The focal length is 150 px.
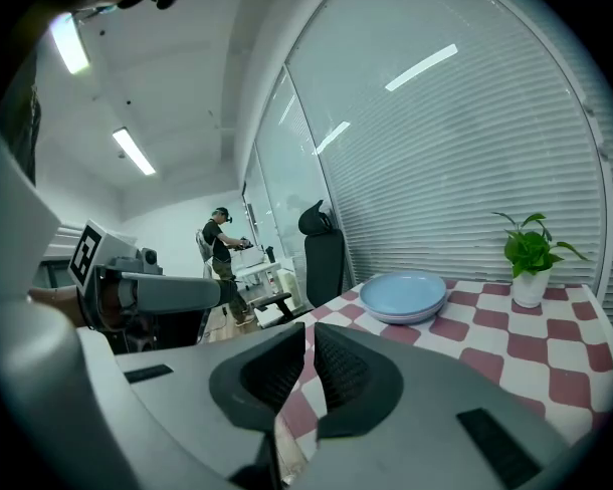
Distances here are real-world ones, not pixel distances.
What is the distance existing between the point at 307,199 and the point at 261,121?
3.997 ft

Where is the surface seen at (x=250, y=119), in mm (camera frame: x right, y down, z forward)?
(-723, -1624, 1579)

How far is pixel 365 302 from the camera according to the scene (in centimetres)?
42.2

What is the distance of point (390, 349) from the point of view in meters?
0.058

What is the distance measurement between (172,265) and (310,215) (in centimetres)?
352.0

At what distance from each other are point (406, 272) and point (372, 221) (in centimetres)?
31.0

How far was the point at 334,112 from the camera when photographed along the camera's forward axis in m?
0.652

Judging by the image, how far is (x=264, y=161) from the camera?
1620 millimetres

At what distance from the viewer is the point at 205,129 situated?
199.7cm

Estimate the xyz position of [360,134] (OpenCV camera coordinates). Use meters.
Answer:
(0.245, -0.510, 0.584)

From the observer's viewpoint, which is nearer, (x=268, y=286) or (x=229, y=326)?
(x=268, y=286)

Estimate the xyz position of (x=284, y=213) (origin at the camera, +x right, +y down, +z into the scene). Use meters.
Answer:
(-0.219, -0.322, 1.512)

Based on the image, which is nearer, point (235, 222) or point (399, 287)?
point (399, 287)

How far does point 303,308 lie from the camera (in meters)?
1.325

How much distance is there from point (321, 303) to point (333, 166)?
2.644ft

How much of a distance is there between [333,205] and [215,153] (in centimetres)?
333.1

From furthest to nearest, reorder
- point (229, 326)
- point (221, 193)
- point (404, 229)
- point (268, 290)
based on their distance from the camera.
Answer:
1. point (221, 193)
2. point (229, 326)
3. point (268, 290)
4. point (404, 229)

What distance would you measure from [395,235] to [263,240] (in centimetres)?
218.9

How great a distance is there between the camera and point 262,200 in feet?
6.480

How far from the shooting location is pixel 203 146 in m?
2.370

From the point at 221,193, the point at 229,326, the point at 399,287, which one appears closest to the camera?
the point at 399,287

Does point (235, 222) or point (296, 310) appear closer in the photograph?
point (296, 310)

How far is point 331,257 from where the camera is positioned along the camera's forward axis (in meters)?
0.751
